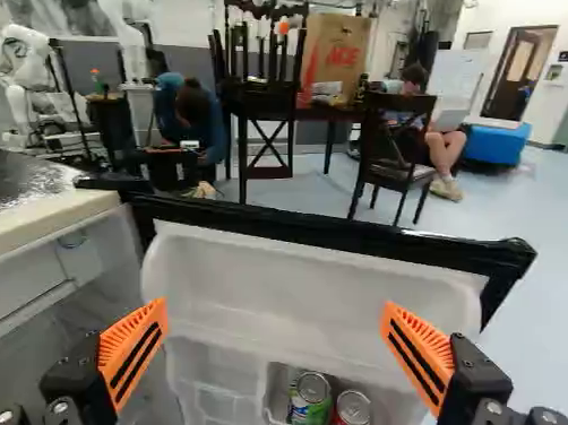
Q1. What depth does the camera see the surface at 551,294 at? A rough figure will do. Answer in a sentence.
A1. I'd say 1.5 m.

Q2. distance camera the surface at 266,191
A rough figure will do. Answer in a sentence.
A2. I'd say 2.6 m.

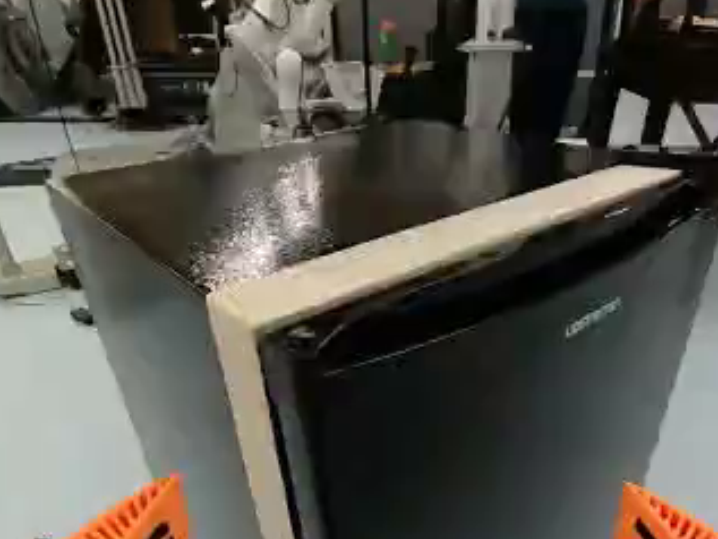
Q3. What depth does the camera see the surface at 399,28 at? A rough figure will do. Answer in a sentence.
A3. I'd say 3.6 m.

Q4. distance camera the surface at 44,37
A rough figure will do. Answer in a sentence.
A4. I'd say 6.7 m.

